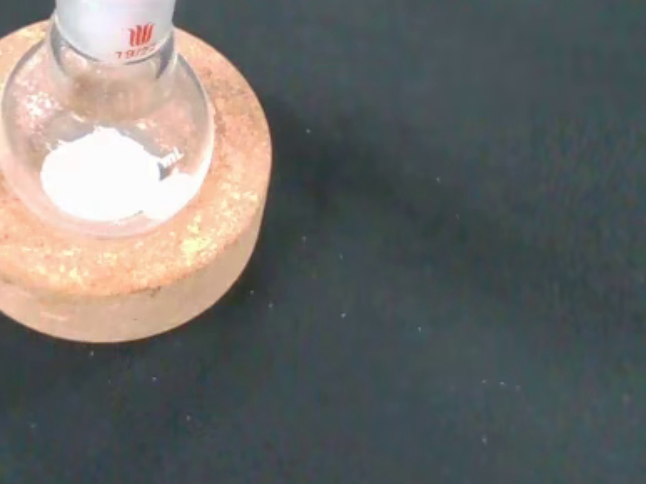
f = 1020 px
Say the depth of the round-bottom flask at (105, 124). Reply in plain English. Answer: About 22.2 centimetres from the camera.
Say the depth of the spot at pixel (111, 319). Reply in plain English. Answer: About 23.8 centimetres from the camera.
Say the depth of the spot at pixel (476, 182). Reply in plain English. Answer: About 29.0 centimetres from the camera.
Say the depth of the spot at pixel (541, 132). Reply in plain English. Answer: About 30.2 centimetres from the camera.
